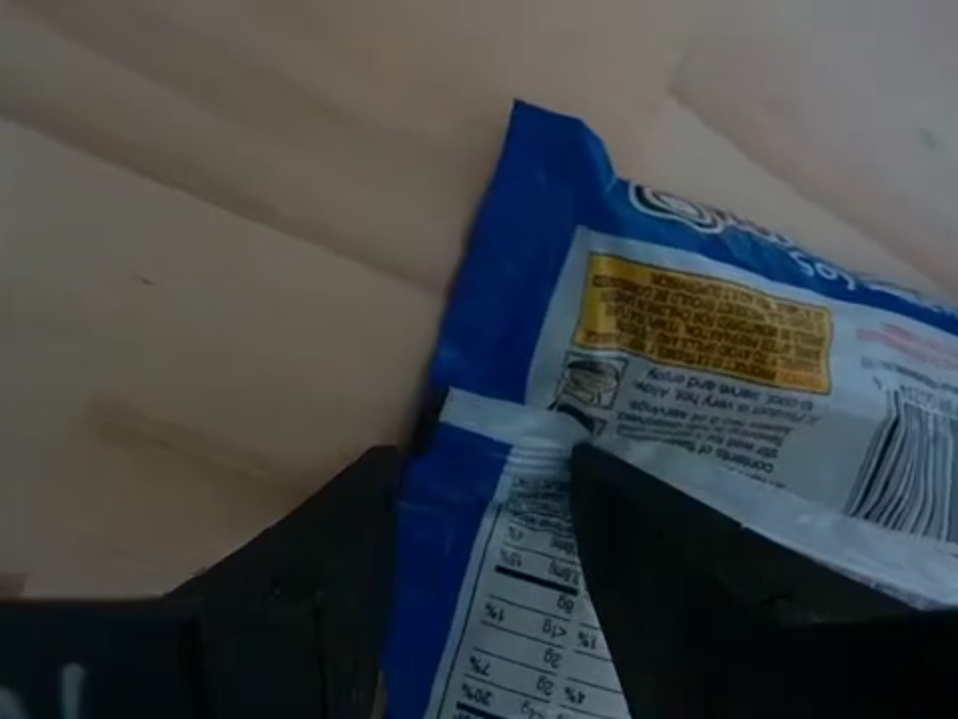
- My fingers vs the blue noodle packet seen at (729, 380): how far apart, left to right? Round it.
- That's 4 cm right.
